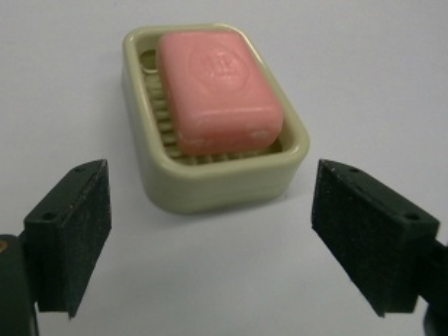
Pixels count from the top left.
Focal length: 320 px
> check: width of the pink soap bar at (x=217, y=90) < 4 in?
yes
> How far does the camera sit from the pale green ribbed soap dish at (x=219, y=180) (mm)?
149 mm from the camera.
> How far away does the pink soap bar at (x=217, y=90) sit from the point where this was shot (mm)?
Maybe 156 mm.
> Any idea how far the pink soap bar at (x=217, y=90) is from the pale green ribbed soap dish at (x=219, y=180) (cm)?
roughly 4.5 cm
